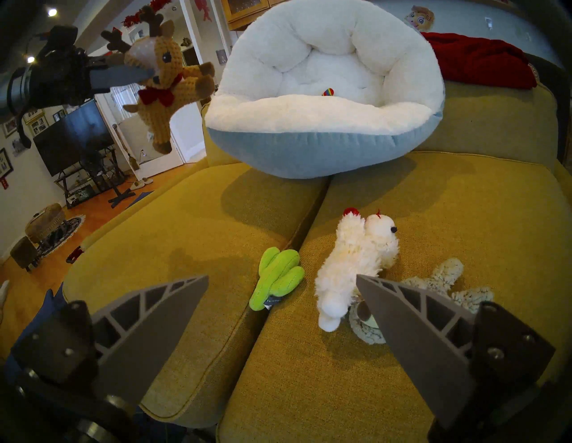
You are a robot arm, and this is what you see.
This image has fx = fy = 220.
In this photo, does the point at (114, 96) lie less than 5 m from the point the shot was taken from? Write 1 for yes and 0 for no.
1
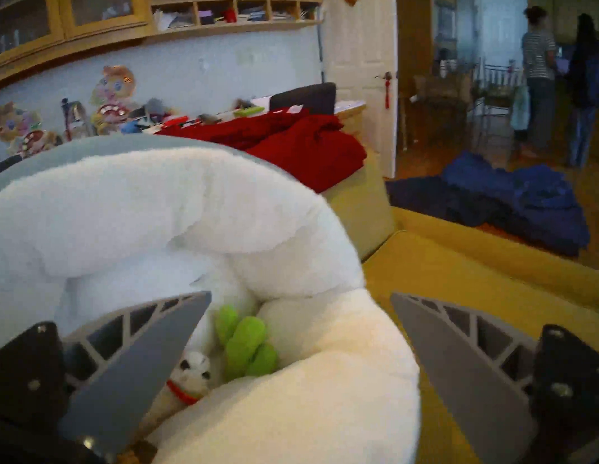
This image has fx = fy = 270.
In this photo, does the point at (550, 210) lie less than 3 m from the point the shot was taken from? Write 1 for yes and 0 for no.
1
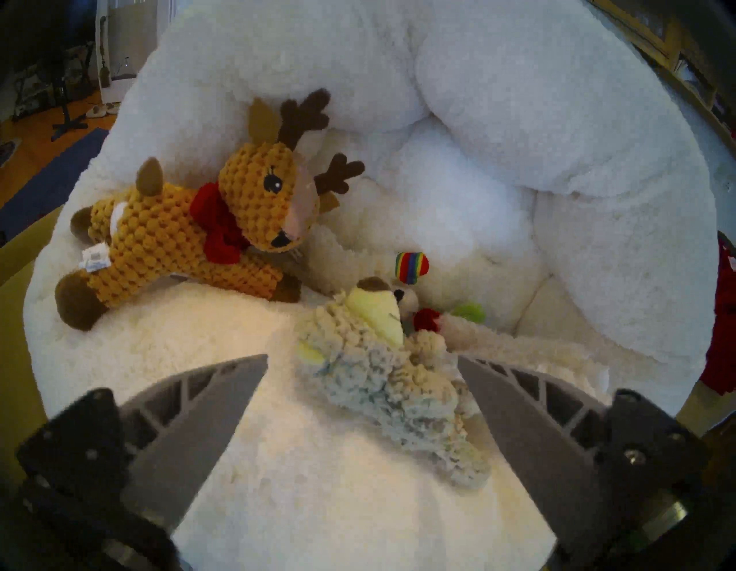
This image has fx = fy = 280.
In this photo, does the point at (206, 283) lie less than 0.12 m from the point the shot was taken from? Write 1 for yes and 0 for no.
0
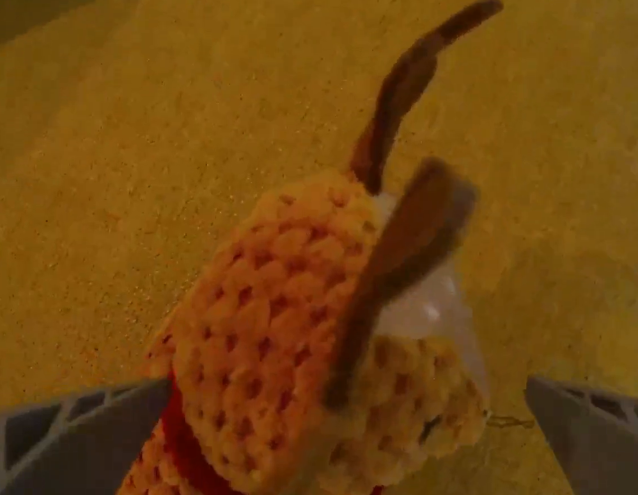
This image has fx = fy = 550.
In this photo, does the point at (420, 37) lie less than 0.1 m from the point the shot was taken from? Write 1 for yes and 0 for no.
0
